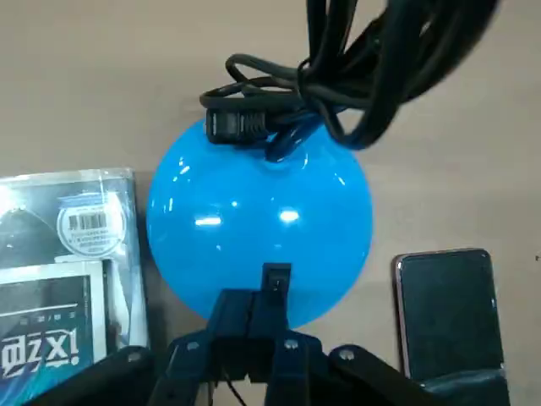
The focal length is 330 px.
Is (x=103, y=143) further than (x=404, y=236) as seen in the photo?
No

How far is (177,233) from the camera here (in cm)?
18.5

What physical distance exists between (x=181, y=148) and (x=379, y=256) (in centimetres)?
14.4

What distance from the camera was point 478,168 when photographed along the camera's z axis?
24.3 cm

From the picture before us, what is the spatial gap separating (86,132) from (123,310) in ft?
0.341

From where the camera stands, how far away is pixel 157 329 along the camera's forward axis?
0.186 metres

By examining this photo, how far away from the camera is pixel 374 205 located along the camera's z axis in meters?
0.222

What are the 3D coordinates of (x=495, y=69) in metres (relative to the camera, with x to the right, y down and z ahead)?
(0.175, -0.107, 0.255)

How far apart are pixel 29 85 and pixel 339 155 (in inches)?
7.33

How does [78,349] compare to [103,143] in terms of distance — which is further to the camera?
[103,143]

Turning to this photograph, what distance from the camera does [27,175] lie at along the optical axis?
6.85 inches

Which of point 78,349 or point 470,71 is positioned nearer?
point 78,349

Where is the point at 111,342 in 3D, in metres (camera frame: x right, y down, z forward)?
(-0.086, 0.072, 0.171)

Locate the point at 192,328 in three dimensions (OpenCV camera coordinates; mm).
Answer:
(-47, 71, 190)

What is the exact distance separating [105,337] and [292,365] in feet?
0.421

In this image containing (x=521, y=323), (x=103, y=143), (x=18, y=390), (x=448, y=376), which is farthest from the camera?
(x=521, y=323)

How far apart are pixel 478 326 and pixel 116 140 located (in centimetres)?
26.4

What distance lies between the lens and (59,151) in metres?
0.184

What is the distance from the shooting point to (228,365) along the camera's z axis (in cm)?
11.0

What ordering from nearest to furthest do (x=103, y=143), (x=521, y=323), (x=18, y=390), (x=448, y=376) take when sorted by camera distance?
(x=18, y=390) → (x=103, y=143) → (x=448, y=376) → (x=521, y=323)

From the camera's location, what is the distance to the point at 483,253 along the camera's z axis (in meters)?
0.230

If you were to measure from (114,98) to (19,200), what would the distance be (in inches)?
3.01

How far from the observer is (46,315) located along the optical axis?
0.534ft
